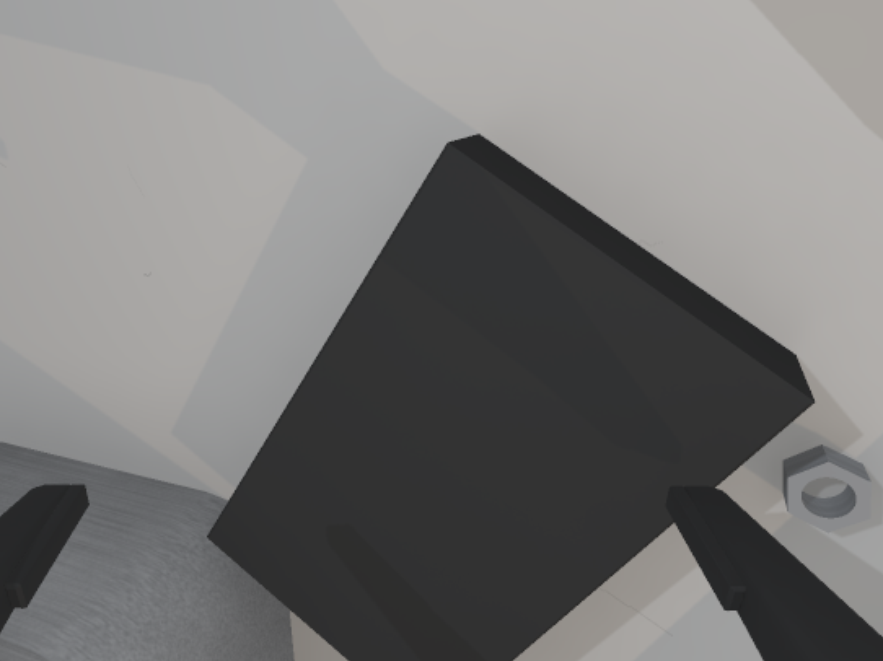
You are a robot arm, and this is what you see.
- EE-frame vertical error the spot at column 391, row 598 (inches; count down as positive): 1.9
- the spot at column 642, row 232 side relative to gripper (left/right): right
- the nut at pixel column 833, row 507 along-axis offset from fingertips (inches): 0.5
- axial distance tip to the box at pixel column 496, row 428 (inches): 0.7
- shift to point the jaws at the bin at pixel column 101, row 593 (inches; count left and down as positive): [2.6, 2.1]
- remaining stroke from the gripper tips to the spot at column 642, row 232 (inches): 1.3
